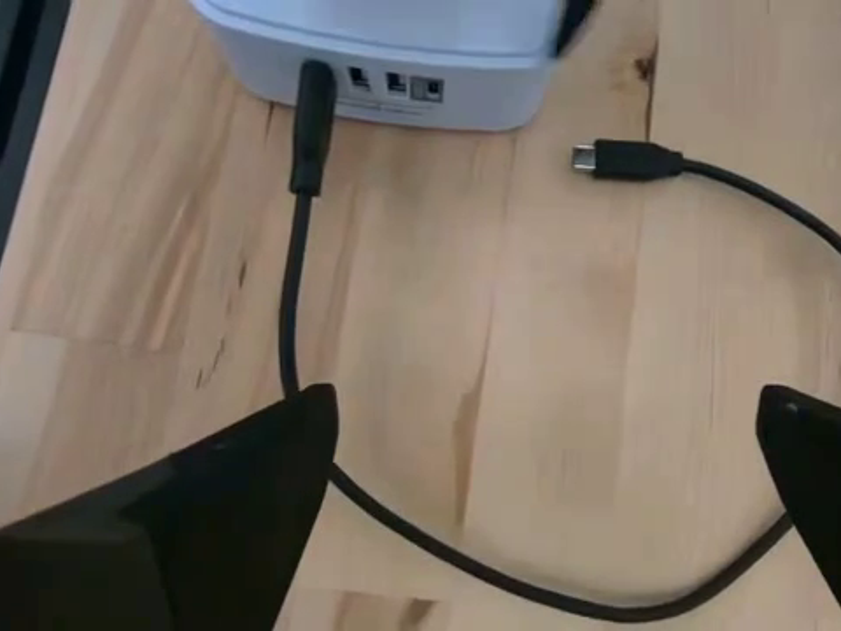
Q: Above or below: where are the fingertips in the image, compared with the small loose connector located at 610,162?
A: below
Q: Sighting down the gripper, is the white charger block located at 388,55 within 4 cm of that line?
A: no
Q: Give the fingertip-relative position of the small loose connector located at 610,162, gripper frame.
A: right 2.5 cm; up 3.7 cm; forward 9.1 cm
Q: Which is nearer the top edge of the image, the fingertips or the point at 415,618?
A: the fingertips
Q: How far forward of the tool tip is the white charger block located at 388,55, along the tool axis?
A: 6.1 cm
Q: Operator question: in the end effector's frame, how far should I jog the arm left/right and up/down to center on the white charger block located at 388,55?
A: left 3.8 cm; up 6.6 cm
